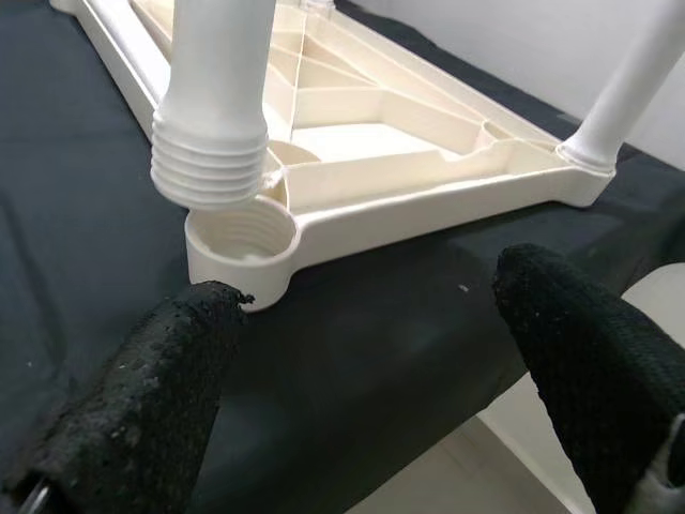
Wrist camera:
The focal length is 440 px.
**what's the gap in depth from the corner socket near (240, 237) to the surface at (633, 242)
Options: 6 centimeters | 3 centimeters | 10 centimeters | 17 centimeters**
17 centimeters

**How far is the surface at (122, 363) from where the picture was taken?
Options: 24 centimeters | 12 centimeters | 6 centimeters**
6 centimeters

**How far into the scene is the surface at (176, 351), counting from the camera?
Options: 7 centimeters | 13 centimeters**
7 centimeters

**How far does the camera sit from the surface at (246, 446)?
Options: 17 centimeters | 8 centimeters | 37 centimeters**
17 centimeters

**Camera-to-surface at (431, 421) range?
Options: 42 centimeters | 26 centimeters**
26 centimeters

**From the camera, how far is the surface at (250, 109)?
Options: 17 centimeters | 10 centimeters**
17 centimeters

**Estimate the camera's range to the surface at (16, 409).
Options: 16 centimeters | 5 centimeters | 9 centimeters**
16 centimeters

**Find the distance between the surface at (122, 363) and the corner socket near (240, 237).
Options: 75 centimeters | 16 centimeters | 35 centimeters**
16 centimeters

